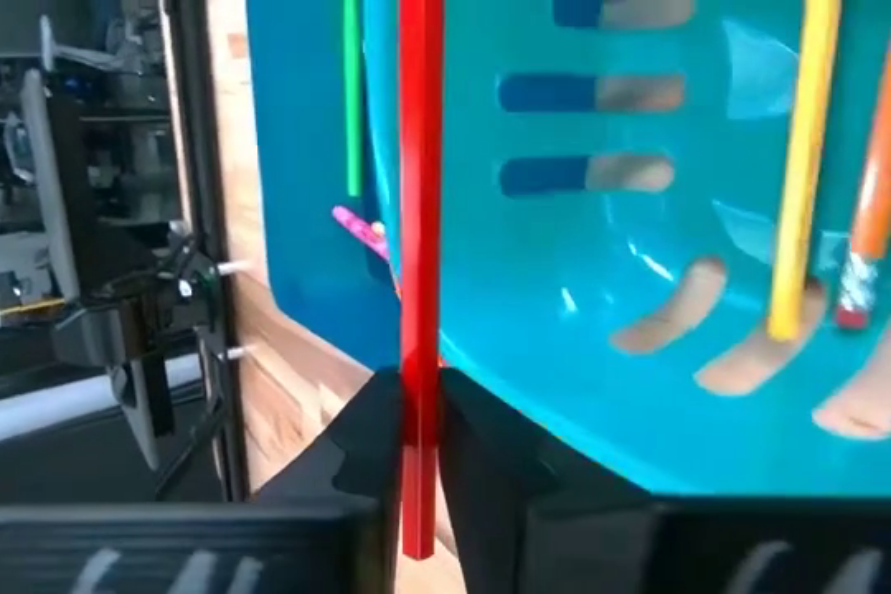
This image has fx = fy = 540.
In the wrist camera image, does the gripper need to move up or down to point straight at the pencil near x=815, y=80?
Up.
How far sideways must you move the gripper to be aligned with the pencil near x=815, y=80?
Right by 0.110 m.
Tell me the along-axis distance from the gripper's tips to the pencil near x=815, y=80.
~0.061 m.
